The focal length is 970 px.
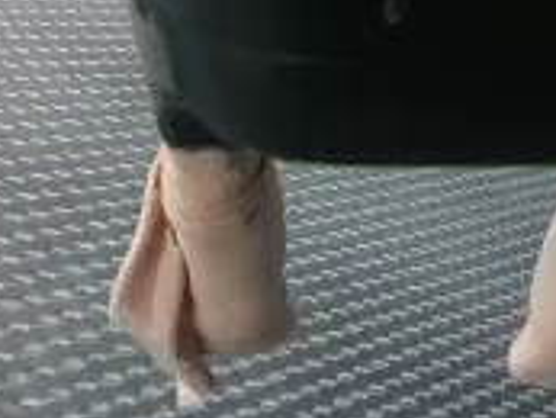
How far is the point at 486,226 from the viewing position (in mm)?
717

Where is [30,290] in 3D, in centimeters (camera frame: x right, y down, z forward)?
(-12.4, 4.2, 50.3)

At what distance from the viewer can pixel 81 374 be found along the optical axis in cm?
47.6

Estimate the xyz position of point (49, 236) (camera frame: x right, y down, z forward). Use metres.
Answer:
(-0.122, 0.015, 0.536)

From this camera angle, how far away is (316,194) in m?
0.662

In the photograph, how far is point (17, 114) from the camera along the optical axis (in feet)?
1.975

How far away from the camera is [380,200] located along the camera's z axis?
688mm

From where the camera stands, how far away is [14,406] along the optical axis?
449 millimetres

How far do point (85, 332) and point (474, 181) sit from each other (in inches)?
14.61

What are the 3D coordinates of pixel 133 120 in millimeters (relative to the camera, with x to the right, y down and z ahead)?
(-92, -57, 642)

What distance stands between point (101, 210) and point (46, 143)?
0.058 m

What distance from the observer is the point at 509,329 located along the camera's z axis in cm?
63.4

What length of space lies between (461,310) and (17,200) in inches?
11.12

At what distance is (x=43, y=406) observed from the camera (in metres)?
0.455

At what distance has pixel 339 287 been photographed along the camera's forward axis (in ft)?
1.963
